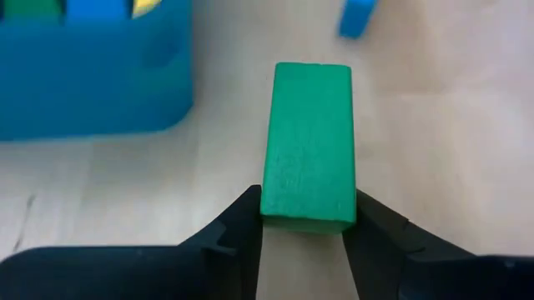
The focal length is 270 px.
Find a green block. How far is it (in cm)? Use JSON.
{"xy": [309, 195], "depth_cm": 7.9}
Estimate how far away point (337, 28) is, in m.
0.17
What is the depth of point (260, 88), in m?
0.14
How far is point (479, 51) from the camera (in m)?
0.17
